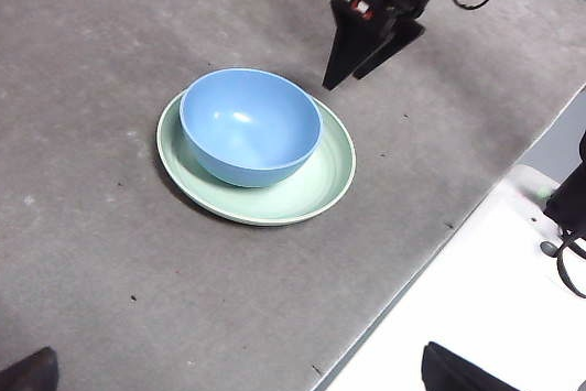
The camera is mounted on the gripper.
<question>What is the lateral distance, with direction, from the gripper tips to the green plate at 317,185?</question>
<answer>right 0.076 m</answer>
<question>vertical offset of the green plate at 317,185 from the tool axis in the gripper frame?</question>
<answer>down 0.056 m</answer>
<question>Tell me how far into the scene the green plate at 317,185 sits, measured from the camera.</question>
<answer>0.506 m</answer>
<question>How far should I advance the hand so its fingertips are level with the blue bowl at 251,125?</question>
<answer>0.430 m</answer>
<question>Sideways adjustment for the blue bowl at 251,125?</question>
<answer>right 0.009 m</answer>
